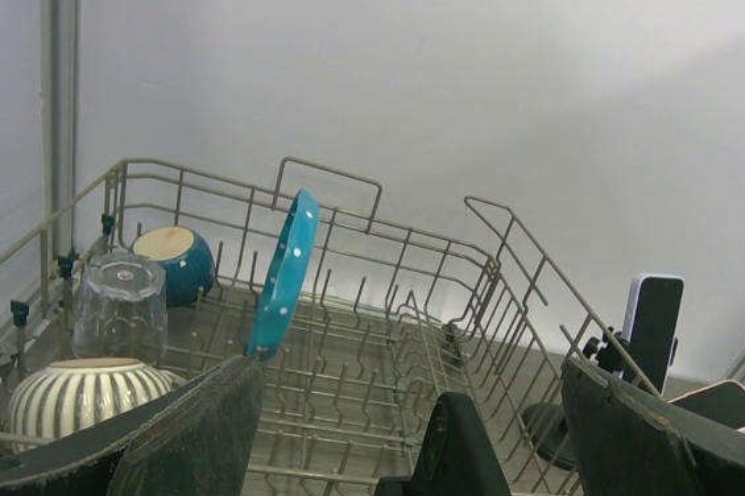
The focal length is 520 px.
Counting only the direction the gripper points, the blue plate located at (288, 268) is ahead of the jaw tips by 0.25 m.
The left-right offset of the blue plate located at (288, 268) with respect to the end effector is 0.12 m to the left.
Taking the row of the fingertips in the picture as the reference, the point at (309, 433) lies below it.
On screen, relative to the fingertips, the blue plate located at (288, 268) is higher.
